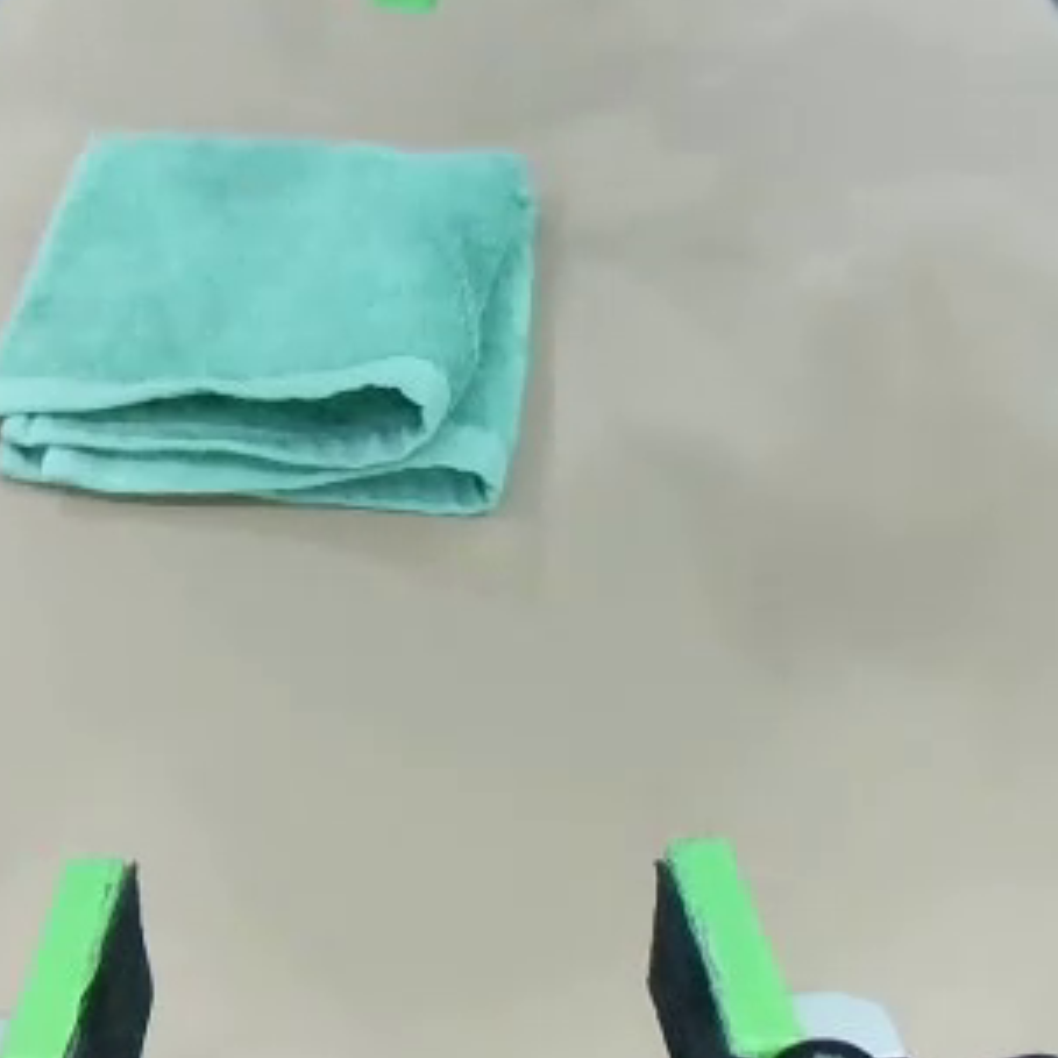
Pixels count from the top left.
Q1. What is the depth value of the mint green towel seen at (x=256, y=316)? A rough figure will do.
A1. 47 cm

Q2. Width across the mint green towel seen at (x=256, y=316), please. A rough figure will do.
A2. 19 cm

